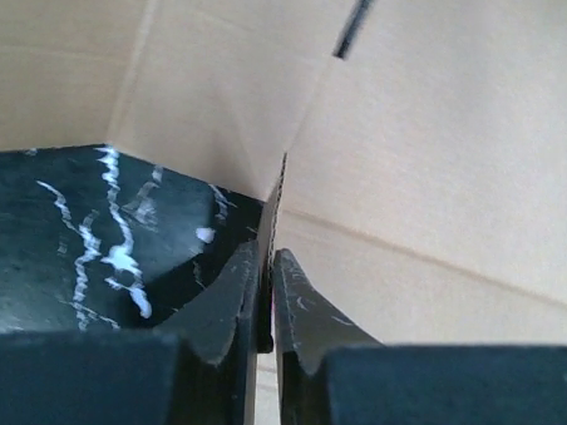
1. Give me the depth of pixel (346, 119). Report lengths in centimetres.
Approx. 19.7 cm
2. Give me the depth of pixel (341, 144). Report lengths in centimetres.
Approx. 19.5 cm
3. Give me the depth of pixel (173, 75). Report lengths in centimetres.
Approx. 18.1 cm
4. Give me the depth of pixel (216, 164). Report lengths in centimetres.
Approx. 18.5 cm
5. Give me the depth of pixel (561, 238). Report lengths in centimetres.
Approx. 22.2 cm
